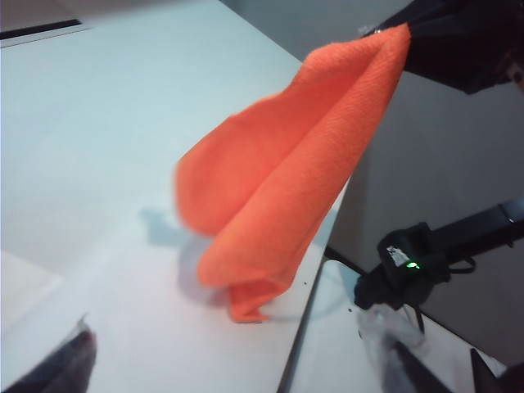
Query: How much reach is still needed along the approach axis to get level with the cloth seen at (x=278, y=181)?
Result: The cloth seen at (x=278, y=181): 17.4 centimeters.
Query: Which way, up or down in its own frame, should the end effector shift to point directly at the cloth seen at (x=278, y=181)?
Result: It's down.
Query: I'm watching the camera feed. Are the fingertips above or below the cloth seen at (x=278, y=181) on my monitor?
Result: The fingertips appear below the cloth seen at (x=278, y=181) in the picture.
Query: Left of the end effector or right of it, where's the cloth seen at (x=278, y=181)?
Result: My answer: right.
